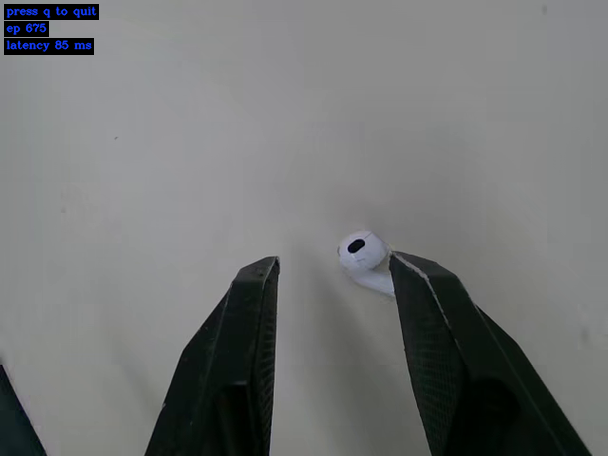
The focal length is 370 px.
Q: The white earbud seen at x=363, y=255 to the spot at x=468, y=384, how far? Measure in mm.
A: Roughly 62 mm
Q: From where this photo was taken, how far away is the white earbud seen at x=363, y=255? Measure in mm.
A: Roughly 117 mm
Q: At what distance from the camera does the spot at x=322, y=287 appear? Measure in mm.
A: Roughly 123 mm
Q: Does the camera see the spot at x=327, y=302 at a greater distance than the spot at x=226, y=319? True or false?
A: True
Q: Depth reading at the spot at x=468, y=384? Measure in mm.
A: Roughly 58 mm
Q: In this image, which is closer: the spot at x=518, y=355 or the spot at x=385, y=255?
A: The spot at x=518, y=355
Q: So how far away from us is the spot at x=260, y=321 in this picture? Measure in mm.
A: Roughly 69 mm
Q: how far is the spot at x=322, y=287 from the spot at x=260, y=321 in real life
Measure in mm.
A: Roughly 56 mm
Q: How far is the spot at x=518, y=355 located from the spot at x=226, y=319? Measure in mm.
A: Roughly 52 mm
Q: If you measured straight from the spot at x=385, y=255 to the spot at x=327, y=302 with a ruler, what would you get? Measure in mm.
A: Roughly 24 mm
